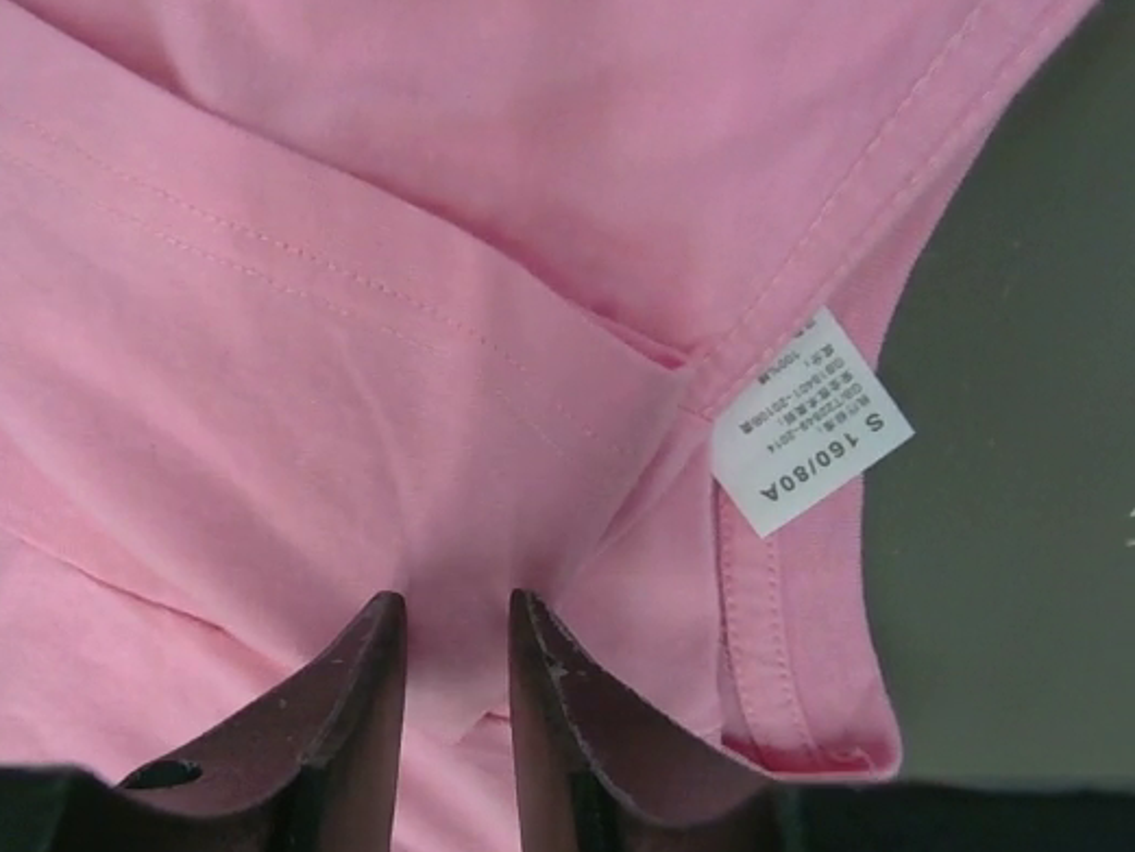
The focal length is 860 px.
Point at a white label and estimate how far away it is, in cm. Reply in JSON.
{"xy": [813, 419], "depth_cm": 14.2}
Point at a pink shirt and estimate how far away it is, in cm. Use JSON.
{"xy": [295, 288], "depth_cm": 14.0}
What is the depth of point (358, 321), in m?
0.139
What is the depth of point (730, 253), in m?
0.126
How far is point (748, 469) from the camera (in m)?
0.145
